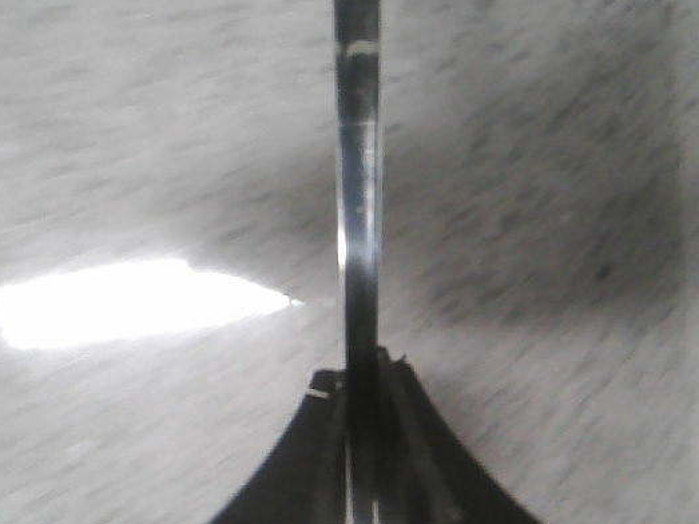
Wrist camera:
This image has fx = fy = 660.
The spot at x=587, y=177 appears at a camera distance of 16 cm.
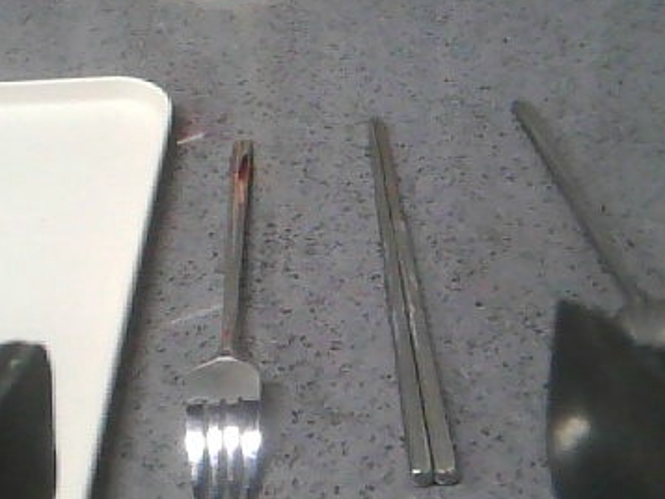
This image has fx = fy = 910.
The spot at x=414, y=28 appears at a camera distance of 48 cm.
